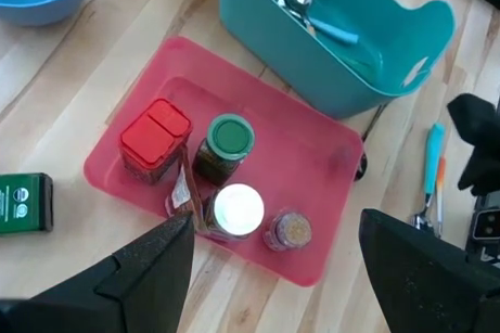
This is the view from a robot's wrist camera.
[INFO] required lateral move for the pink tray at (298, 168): Right
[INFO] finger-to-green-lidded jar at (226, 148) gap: 210 mm
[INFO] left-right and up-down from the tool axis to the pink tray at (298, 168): 54 mm to the right, 104 mm down
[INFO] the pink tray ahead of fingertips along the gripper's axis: 322 mm
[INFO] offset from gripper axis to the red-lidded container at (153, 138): 98 mm to the left, 35 mm down
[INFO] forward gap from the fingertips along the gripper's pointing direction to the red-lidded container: 218 mm
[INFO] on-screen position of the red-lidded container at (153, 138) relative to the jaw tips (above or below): Above
